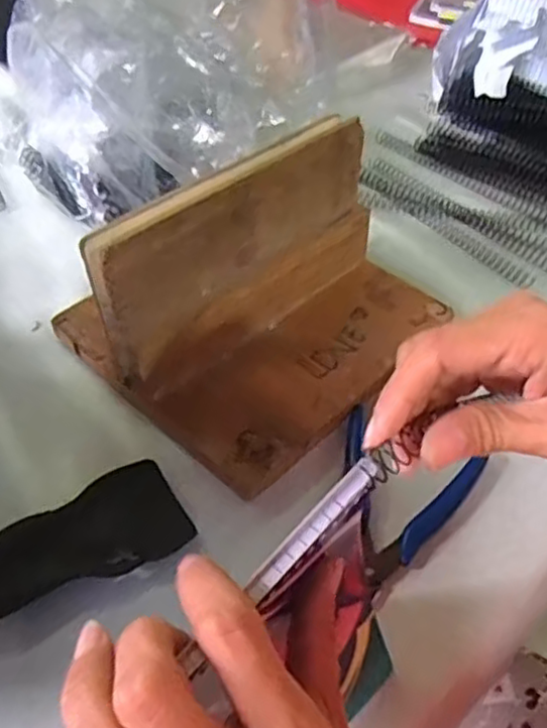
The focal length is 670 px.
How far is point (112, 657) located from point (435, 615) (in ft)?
0.702

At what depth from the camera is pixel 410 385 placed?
24.0 cm

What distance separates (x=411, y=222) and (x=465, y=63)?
0.211 metres

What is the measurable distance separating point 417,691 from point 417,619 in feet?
0.112

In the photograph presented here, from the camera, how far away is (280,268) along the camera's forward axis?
446 millimetres

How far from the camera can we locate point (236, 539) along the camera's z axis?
380mm

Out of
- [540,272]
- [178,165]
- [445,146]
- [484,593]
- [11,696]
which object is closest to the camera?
[11,696]

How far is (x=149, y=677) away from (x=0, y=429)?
29.5 cm

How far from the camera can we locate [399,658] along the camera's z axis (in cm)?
33.7

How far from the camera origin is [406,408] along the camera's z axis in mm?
243

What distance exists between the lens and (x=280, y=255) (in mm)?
456

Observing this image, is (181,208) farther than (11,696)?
Yes

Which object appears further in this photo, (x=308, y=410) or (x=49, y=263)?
(x=49, y=263)

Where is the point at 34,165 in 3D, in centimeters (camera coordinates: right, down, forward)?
(-20.7, -17.2, 57.6)

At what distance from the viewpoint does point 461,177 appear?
0.618 meters

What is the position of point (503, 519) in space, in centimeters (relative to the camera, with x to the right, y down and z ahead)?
(12.7, 8.6, 37.5)

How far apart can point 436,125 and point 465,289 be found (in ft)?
0.692

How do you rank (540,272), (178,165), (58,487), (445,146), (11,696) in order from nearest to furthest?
(11,696) < (58,487) < (178,165) < (540,272) < (445,146)

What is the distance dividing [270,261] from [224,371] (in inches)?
3.21

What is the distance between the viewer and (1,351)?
471mm

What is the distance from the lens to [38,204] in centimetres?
57.6

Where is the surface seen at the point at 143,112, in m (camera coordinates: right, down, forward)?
(-0.092, -0.179, 0.474)
